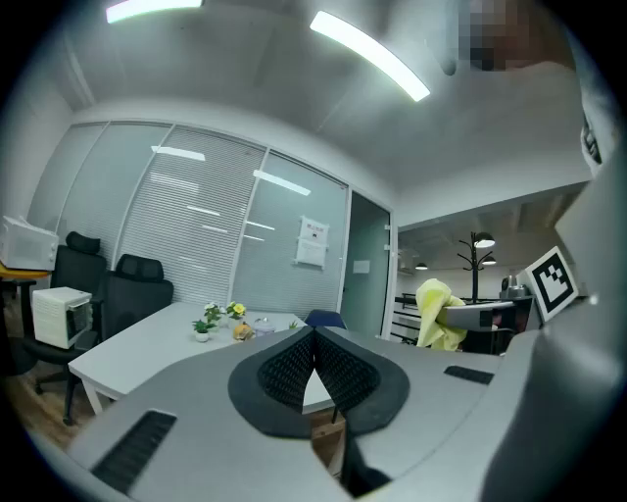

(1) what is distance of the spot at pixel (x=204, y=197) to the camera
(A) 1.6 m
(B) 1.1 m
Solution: B
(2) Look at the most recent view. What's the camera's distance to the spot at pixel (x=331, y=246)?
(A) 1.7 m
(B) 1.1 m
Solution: A
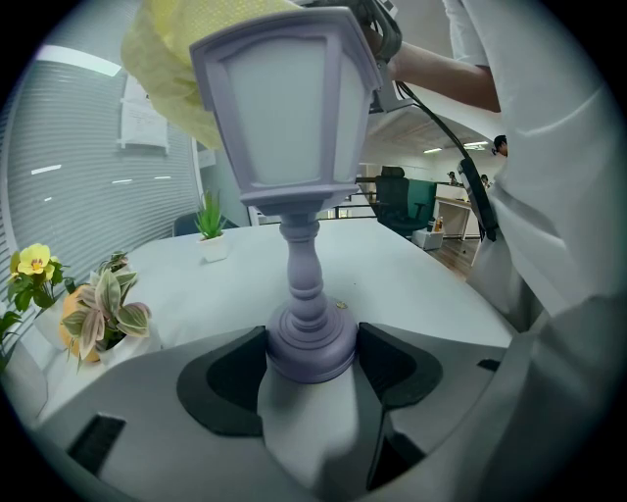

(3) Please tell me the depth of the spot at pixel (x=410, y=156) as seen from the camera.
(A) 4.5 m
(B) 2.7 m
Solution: B
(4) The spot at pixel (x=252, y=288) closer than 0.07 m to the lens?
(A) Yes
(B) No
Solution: B
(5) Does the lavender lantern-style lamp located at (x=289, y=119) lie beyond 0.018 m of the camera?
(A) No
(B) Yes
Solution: B
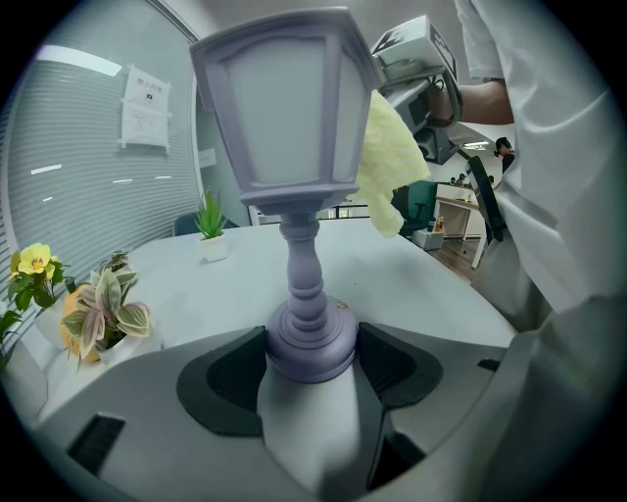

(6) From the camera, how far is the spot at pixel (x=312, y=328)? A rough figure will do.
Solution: 0.1 m
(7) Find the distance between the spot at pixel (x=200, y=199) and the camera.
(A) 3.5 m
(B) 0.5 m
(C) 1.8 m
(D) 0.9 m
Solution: D
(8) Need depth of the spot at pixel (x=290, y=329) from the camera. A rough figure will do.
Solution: 0.1 m
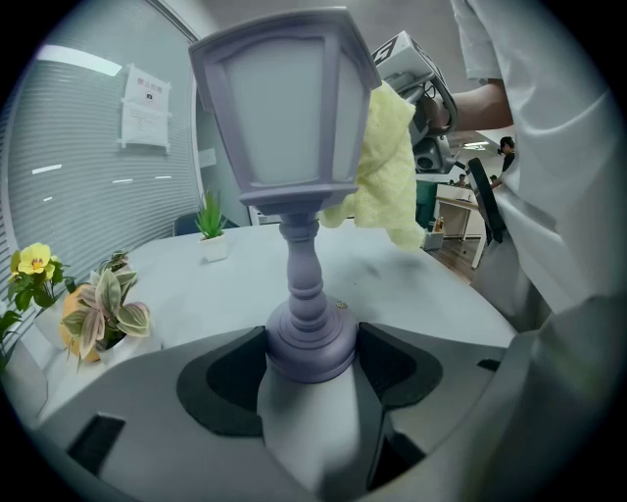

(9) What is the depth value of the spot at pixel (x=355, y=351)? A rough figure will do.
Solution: 0.1 m
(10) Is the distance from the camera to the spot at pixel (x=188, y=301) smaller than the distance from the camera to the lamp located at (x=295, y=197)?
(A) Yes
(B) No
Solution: B
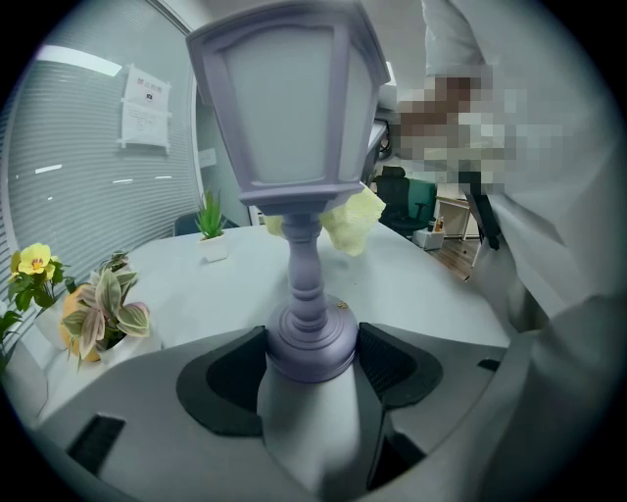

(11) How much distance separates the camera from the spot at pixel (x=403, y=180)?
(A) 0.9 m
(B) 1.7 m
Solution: B
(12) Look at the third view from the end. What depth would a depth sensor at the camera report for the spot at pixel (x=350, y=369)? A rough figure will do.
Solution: 0.1 m
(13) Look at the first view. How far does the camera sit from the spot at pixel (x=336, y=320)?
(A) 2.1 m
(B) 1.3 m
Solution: B
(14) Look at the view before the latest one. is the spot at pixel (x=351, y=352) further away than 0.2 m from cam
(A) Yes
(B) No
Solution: B
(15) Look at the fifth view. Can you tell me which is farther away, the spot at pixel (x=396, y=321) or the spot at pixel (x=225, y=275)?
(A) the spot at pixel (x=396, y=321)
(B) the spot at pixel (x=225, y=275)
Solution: B
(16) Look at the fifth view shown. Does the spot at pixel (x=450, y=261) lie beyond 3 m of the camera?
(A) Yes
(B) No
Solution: B
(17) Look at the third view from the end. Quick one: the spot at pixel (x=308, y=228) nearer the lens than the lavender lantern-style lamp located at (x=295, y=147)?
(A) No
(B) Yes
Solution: A
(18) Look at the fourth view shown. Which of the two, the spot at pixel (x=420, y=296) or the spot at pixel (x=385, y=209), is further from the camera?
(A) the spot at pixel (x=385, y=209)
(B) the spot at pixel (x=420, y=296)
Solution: B
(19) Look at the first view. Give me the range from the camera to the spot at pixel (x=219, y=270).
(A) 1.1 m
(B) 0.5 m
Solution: A
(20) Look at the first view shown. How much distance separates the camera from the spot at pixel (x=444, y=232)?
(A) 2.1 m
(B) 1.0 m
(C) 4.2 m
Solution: A
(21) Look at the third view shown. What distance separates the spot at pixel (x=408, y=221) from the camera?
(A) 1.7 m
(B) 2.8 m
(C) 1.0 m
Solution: A
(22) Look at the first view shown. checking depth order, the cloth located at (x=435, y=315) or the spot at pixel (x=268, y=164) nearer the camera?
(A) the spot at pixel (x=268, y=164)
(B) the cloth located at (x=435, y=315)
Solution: B
